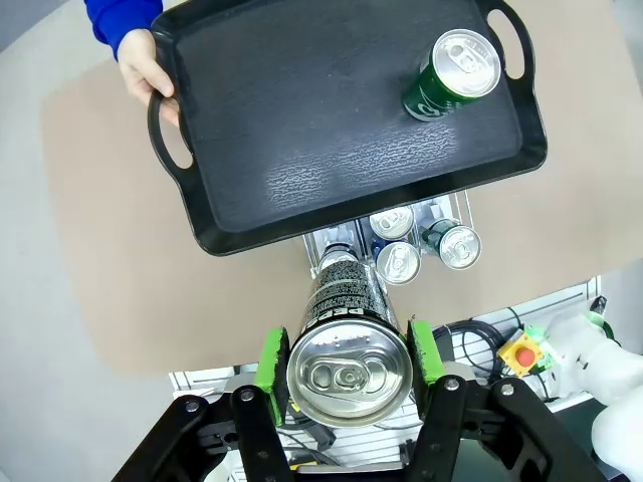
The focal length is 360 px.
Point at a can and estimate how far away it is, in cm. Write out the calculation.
Position in the image: (349, 377)
Opposite edges: (302, 330), (411, 366)
Apparent span = sqrt((411 - 302)^2 + (366 - 330)^2) = 115 px
Physical span: about 4.3 cm
Distance = focal length * physical span / apparent span = 360 * 4.3 / 115 = 13.5 cm
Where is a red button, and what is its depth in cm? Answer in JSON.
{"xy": [525, 356], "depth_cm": 61.4}
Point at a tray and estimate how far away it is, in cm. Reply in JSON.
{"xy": [302, 140], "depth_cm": 36.8}
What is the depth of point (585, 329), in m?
0.612
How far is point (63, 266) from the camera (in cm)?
157.2
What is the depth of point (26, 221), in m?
1.547
